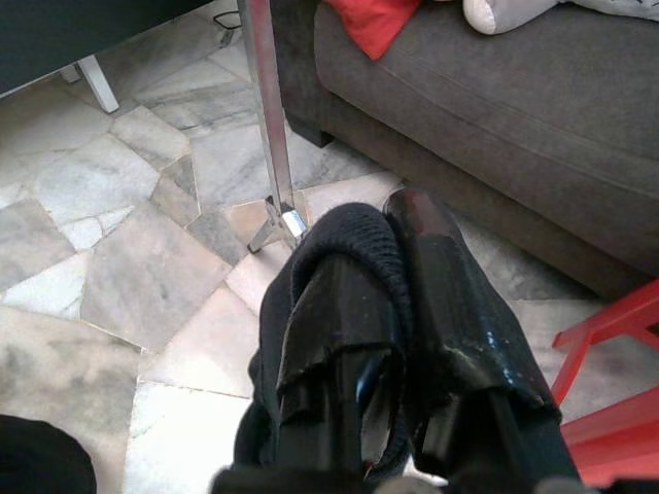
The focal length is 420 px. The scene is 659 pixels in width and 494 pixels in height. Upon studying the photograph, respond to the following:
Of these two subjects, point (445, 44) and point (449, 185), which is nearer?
point (445, 44)

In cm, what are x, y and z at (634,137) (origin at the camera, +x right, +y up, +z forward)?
(38.9, 12.9, 53.5)

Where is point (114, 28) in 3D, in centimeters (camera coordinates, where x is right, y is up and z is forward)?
(-52.1, 50.4, 100.2)

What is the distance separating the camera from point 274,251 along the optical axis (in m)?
0.909

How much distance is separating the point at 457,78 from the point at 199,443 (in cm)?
71.6

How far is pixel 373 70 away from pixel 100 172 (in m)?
0.763

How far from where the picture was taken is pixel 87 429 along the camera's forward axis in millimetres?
708

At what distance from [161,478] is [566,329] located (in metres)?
0.751

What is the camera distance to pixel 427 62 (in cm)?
65.3

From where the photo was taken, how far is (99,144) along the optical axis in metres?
1.136

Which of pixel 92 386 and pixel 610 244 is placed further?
pixel 92 386

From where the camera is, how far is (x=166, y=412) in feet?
2.365

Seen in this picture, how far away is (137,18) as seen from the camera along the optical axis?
1024 mm

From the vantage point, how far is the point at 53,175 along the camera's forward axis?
1068mm

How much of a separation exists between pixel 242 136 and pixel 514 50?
2.430ft

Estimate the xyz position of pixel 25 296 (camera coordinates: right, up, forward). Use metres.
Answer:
(-0.636, -0.123, 0.862)

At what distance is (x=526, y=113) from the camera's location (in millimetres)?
593

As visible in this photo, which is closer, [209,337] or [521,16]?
[521,16]

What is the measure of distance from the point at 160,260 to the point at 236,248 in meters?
0.166

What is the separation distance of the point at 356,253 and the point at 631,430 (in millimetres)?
476

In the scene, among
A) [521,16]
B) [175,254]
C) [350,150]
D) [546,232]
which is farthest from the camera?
[350,150]

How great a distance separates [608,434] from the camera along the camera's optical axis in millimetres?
430

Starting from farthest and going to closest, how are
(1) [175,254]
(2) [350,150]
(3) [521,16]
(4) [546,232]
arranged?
(2) [350,150] > (1) [175,254] > (4) [546,232] > (3) [521,16]
